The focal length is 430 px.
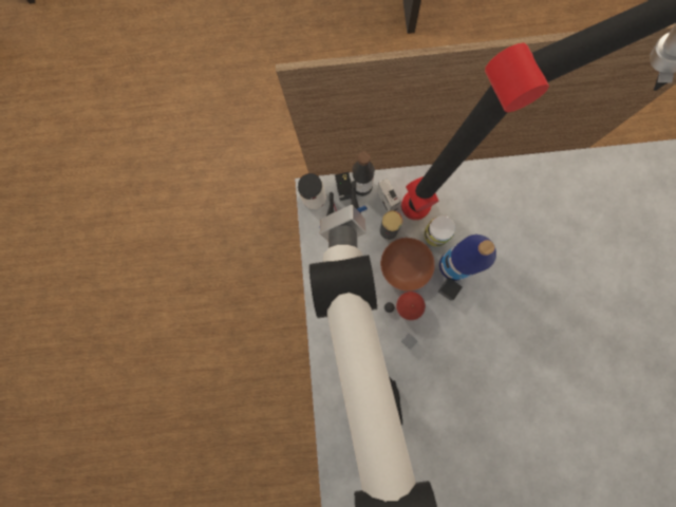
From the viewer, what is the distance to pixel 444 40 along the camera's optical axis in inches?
84.24

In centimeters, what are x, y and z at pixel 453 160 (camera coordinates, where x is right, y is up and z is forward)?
(23.3, 18.8, 86.7)

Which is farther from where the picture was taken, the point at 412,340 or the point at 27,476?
the point at 27,476

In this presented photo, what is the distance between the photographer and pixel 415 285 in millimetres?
1198

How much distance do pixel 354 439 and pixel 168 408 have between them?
1520mm

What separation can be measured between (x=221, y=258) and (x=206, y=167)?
455 millimetres

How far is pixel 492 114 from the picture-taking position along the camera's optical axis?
2.274ft

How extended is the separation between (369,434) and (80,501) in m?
1.867

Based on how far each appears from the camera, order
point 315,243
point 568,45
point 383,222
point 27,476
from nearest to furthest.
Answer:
point 568,45, point 383,222, point 315,243, point 27,476

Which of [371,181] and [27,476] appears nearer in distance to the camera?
[371,181]

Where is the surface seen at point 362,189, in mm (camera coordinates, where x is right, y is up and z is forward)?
(69, 178, 1200)

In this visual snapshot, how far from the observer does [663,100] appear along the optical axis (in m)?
2.046

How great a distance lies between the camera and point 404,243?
4.004ft

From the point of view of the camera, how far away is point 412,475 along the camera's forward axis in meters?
0.654

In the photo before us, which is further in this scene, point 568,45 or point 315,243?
point 315,243

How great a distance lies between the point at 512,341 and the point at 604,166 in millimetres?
579

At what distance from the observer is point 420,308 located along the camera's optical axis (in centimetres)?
114.3

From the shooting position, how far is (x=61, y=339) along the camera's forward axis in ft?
6.528

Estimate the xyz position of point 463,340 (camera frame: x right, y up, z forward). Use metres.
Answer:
(0.346, -0.241, 1.191)

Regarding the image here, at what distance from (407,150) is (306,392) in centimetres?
113.6

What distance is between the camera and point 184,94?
2.153 metres

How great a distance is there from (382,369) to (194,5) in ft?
7.408

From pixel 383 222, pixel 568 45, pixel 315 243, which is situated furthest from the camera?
pixel 315 243
